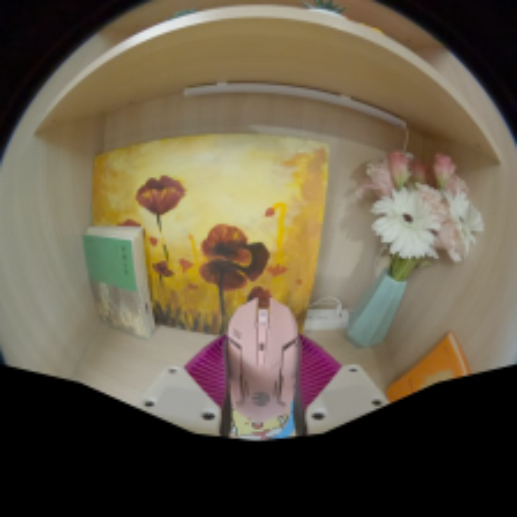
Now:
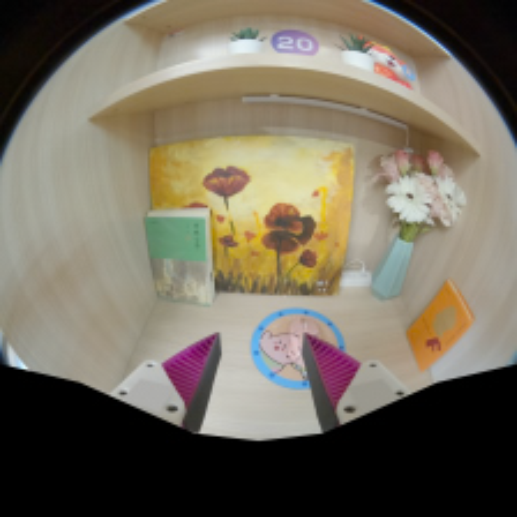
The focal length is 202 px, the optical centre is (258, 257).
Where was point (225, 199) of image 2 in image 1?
[157, 217]
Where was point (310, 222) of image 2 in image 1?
[261, 251]
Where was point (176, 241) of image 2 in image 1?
[108, 264]
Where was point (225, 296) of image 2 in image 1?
[165, 330]
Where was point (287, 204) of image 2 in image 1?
[230, 226]
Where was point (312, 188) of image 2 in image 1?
[266, 204]
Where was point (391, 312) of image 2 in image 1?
[369, 364]
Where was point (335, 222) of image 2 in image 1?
[298, 252]
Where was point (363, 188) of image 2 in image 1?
[343, 205]
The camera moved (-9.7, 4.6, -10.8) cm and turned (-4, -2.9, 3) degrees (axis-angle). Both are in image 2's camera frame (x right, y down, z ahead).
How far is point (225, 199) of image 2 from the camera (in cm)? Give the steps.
In image 1: (157, 217)
Lens distortion: too large to triangulate
Depth ≈ 44.9 cm
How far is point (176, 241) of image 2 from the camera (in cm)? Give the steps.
In image 1: (108, 264)
Lens distortion: too large to triangulate
Depth ≈ 45.5 cm
